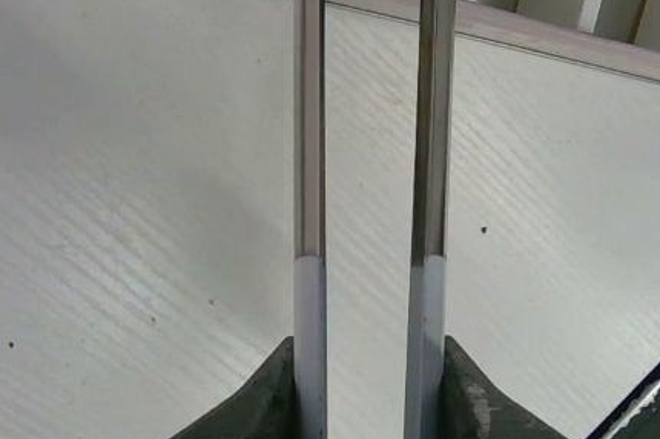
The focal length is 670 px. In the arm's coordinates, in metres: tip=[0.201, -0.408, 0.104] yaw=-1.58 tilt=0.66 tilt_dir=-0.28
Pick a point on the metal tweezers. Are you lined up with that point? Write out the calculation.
Metal tweezers: at (424, 363)
Where the gripper would land if lowered straight down: (320, 254)
Error right in the image ≈ 0.002 m
Error up in the image ≈ 0.011 m (measured parallel to the ground, though from here the point appears below the landing spot)
Image right, in the arm's axes = (cos(yaw), sin(yaw)) = (cos(-1.58), sin(-1.58)) = (-0.009, -1.000)
Image up, in the arm's axes = (-sin(yaw), cos(yaw)) = (1.000, -0.009)
Move = error right × image right + error up × image up = 0.002 × (-0.009, -1.000) + 0.011 × (1.000, -0.009) = (0.011, -0.002) m
Target = tip + move = (0.201, -0.408) + (0.011, -0.002) = (0.212, -0.410) m
Length of the move = √(0.011² + (-0.002)²) = 0.011 m
Lined up (within 0.02 m)? 0.011 < 0.02, so yes
